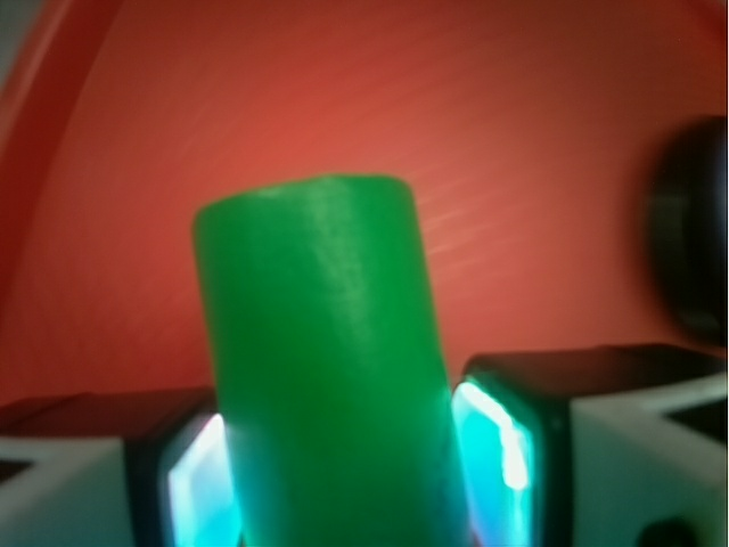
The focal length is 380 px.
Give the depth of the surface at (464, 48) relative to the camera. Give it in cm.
12.9
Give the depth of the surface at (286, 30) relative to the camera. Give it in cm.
12.5
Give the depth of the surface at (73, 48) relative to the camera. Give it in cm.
11.6
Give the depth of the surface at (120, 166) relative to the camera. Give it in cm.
11.8
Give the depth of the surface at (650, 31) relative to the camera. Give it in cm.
13.7
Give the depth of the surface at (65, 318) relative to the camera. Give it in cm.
11.4
